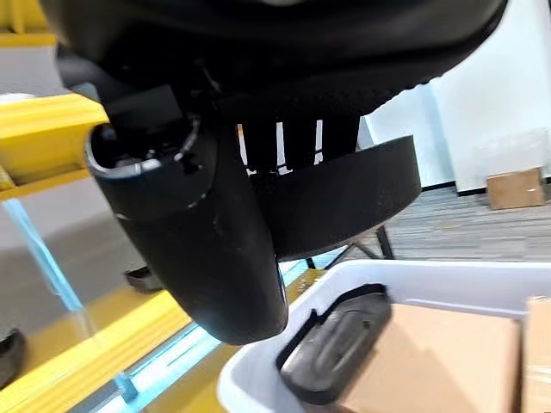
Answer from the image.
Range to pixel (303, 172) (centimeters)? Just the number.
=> 8.0
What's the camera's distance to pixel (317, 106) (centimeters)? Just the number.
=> 6.6
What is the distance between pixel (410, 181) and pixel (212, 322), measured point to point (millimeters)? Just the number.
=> 82
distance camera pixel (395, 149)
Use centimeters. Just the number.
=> 8.9
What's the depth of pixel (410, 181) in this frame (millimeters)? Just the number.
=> 92
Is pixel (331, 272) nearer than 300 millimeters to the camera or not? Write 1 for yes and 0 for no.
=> 0
